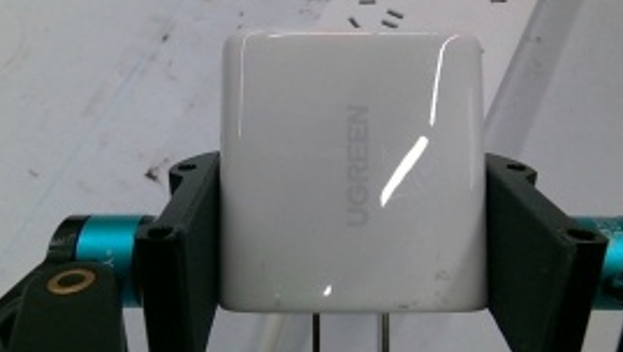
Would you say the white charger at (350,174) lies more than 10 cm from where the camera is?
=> No
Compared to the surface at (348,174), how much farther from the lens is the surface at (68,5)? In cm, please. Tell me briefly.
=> Estimated 19.2 cm.
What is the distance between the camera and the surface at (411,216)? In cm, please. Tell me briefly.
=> 7.8 cm from the camera.
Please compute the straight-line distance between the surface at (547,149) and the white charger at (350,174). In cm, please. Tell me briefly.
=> I'd say 19.5 cm.
